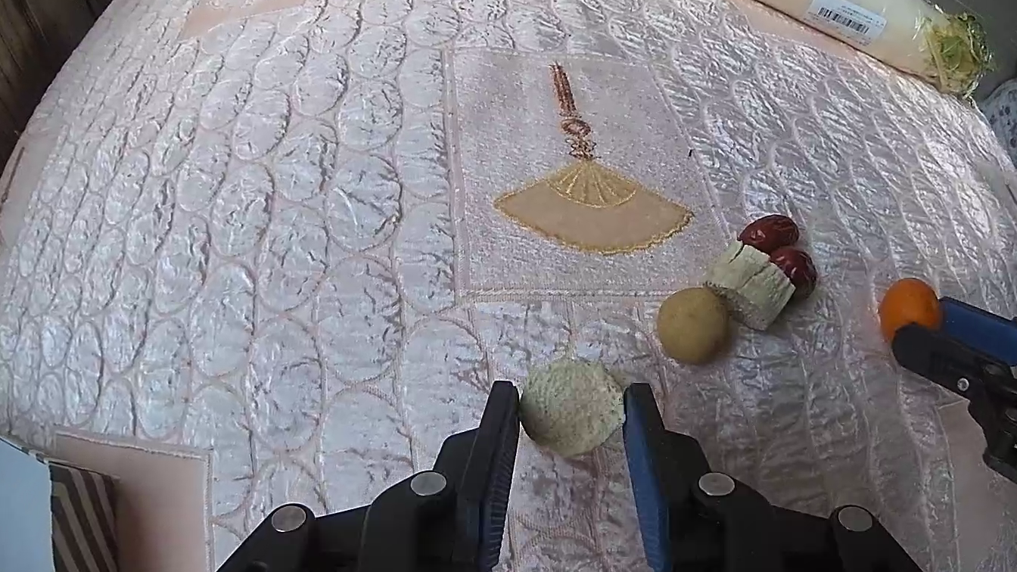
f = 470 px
Does the pale netted round fruit at (573,418) sit sideways between the pale cut chunk and the image's left edge?

Yes

If the picture were mirrored horizontally, on which side of the pale cut chunk would the pale netted round fruit at (573,418) show up, right or left?

Right

Rotate this image 180 degrees: would the yellowish round fruit at (692,324) then appear lower than the pale netted round fruit at (573,418)?

Yes

If a loop walks image rows from top to bottom, which of the pale cut chunk or the pale netted round fruit at (573,418) does it hit first?

The pale cut chunk

